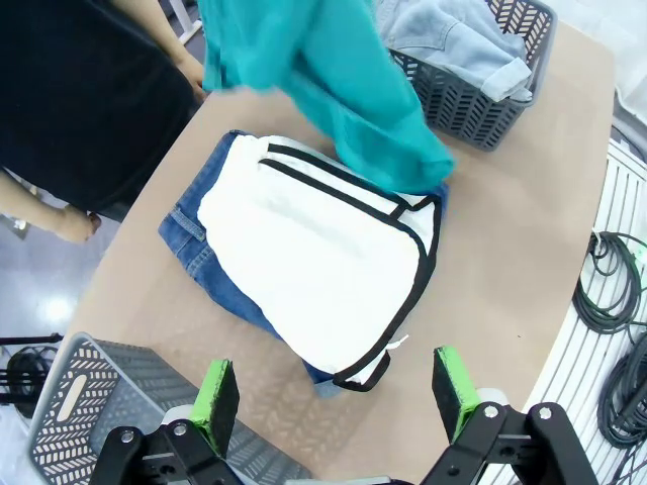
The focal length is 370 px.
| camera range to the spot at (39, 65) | 359 mm |
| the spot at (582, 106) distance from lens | 448 mm |
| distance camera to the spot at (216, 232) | 407 mm |
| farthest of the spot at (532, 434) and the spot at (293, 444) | the spot at (293, 444) |
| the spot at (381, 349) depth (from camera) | 342 mm |
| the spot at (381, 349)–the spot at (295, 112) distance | 340 mm |
